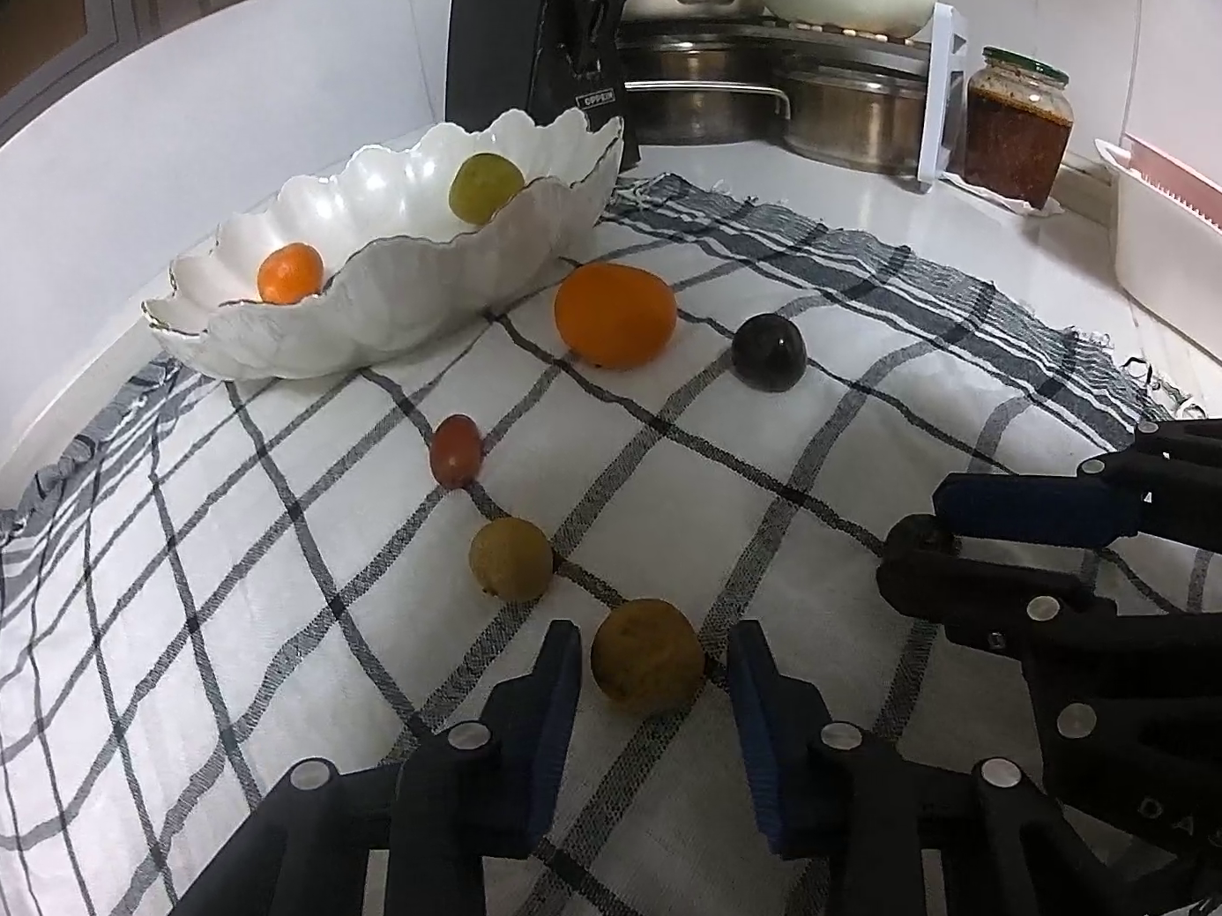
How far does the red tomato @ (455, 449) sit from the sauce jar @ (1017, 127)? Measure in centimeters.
It comes to 49.0 centimetres.
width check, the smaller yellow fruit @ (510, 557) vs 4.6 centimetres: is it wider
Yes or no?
no
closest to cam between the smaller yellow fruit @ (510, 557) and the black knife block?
Pretty sure it's the smaller yellow fruit.
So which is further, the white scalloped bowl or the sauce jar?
Looks like the sauce jar.
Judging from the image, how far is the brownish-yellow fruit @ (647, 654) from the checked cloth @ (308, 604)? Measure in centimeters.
Close to 11.4 centimetres.
